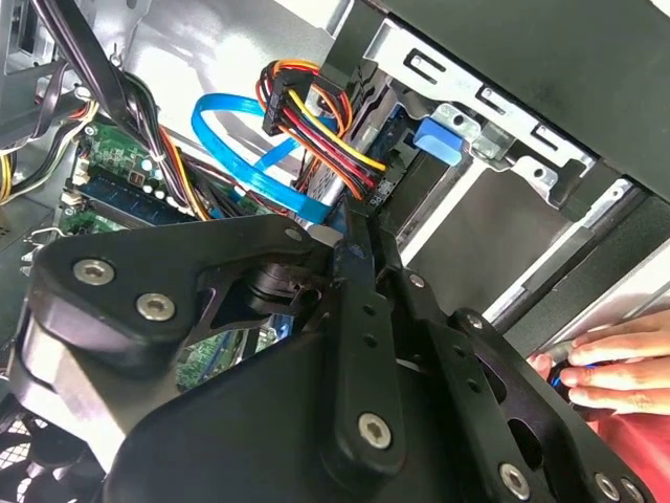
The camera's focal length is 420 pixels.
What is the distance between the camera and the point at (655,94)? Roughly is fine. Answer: Approximately 118 mm.
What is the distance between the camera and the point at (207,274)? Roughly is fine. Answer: Approximately 89 mm.
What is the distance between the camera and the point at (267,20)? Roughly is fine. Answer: Approximately 266 mm.
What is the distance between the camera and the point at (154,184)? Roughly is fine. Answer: Approximately 301 mm.
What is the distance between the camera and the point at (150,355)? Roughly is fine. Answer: Approximately 68 mm.
